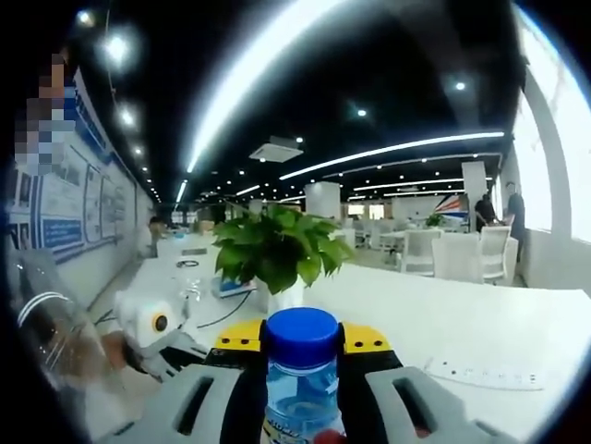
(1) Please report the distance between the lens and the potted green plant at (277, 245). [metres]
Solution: 0.44m
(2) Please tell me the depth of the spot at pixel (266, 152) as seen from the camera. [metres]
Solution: 3.86m
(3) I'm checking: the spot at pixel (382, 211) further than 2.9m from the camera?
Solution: yes
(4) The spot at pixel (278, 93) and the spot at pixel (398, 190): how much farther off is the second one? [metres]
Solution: 2.59m
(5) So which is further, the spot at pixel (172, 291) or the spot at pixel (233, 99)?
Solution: the spot at pixel (233, 99)
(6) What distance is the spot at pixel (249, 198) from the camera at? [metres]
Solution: 5.52m
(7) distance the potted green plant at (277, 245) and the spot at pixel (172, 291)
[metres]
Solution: 0.55m
